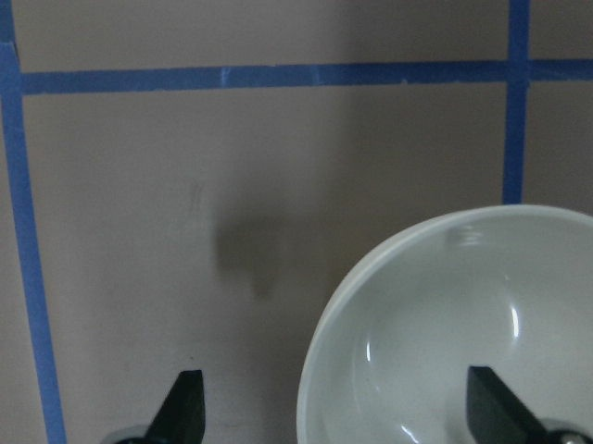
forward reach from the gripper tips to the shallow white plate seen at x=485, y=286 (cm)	5.7
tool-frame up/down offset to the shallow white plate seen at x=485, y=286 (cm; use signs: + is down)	-2.0
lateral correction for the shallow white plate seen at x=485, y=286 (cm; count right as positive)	8.0
